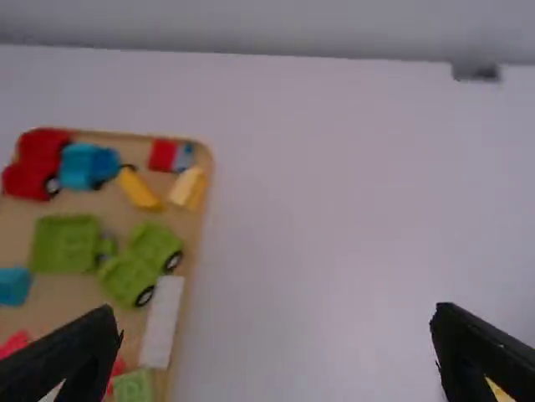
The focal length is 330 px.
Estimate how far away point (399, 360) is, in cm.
34.6
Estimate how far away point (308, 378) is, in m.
0.34
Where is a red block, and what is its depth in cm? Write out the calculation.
Location: (164, 148)
Opposite edges: (159, 170), (166, 140)
Span in pixels = √((166 − 159)² + (170 − 140)²) = 31 px
True span ≈ 3.9 cm
Depth = focal length × true span ÷ span in pixels = 330 × 3.9 ÷ 31 = 41.5 cm
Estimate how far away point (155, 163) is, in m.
0.40
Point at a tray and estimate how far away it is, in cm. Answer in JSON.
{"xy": [60, 297], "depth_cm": 37.6}
